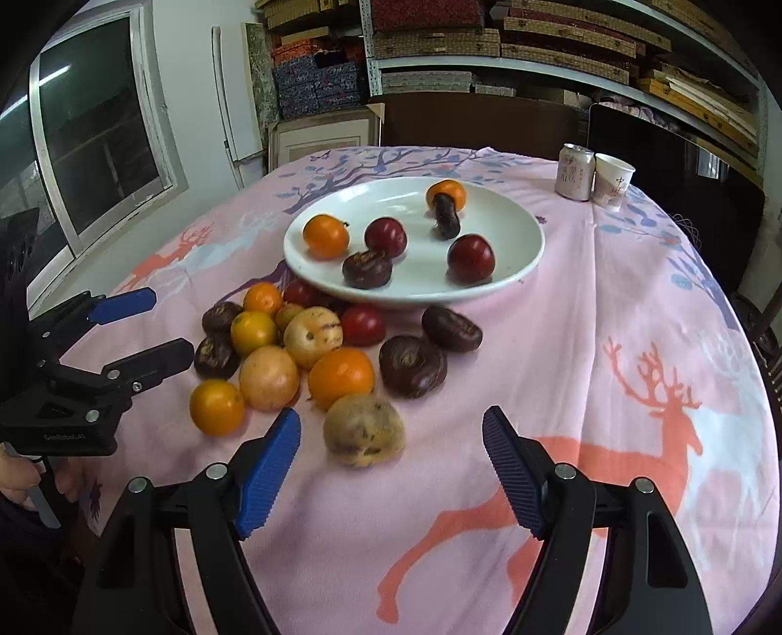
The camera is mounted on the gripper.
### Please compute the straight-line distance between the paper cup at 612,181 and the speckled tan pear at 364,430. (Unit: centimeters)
Approximately 49.6 cm.

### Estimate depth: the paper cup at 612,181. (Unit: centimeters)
Looks like 33.3 cm.

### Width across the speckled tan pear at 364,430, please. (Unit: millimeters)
Close to 40 mm.

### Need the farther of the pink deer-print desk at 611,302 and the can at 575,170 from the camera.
The can is deeper.

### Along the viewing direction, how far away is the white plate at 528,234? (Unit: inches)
Looks like 10.5 in.

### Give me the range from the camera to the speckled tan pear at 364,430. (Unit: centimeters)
It's 13.6 cm away.

